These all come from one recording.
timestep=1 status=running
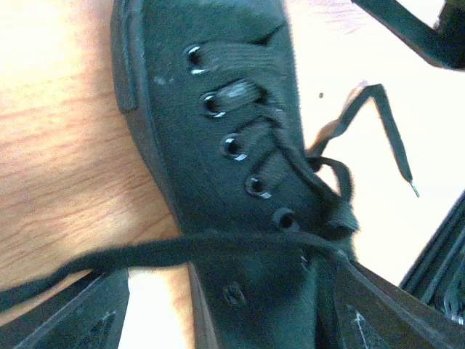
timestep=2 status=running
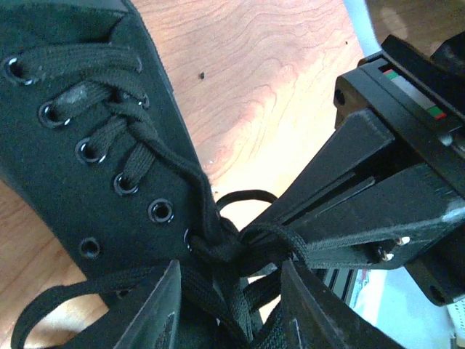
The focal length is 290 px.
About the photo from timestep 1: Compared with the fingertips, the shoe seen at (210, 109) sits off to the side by 0.7 cm left.
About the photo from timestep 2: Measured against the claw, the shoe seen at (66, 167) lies left.
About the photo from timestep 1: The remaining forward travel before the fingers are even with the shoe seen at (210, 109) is 2.7 cm.
